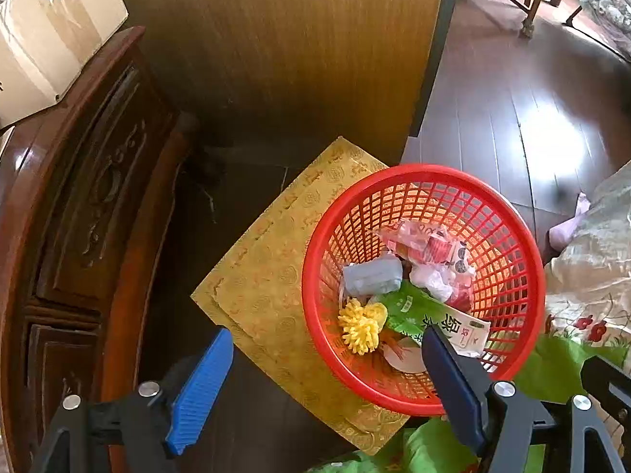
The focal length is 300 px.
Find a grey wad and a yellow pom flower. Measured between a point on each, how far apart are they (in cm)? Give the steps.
Grey wad: at (373, 275), depth: about 30.6 cm
Yellow pom flower: at (360, 326), depth: about 27.8 cm
Difference across the image: about 4.9 cm
Depth difference = 30.6 - 27.8 = 2.8 cm
Total distance = sqrt(difference across the image^2 + depth difference^2) = sqrt(4.9^2 + 2.8^2) = 5.6 cm
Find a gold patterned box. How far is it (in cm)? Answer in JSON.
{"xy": [264, 280], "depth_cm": 42.0}
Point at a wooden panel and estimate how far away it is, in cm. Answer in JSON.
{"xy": [279, 20], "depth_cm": 32.3}
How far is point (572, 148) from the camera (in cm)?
63.6
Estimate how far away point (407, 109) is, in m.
0.465
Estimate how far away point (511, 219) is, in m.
0.238
